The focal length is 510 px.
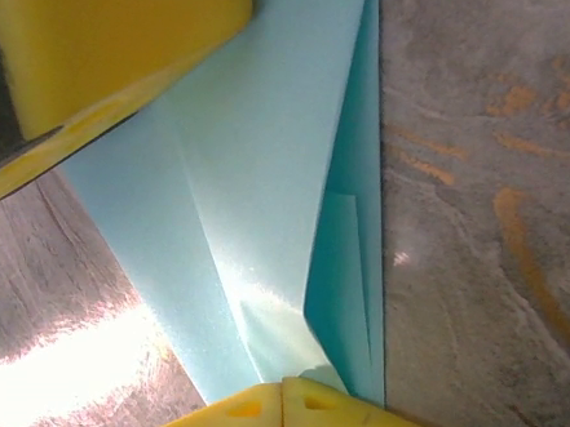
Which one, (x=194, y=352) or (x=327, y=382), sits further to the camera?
(x=194, y=352)

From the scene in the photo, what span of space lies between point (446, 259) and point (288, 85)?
3.5cm

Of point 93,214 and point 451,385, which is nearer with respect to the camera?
point 451,385

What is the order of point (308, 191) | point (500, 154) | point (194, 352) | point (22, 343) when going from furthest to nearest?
1. point (22, 343)
2. point (194, 352)
3. point (308, 191)
4. point (500, 154)

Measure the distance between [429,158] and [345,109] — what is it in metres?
0.014

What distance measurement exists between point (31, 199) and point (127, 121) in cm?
6.6

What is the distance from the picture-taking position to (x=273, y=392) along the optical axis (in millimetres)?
85

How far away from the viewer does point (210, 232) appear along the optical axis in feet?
0.329

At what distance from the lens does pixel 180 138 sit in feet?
0.326

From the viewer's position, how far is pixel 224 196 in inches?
3.73

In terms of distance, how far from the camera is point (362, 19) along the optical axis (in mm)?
68

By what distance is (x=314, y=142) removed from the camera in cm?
7.8

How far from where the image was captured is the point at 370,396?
8.3 cm

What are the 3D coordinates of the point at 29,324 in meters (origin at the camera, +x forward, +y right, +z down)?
(0.187, -0.096, 0.042)

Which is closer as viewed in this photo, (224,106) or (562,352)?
(562,352)

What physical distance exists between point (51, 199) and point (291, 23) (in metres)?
0.102

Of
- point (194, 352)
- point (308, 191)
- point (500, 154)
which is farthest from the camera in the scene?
point (194, 352)

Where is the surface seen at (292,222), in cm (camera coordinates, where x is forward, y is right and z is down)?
(8.5, 0.1, 0.2)

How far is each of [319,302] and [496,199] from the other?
0.035 m

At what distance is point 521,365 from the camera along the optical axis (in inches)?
2.58

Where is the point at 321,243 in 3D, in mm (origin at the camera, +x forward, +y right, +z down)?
(82, 6, 5)

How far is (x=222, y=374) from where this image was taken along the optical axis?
0.363 ft

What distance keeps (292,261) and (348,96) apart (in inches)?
1.17
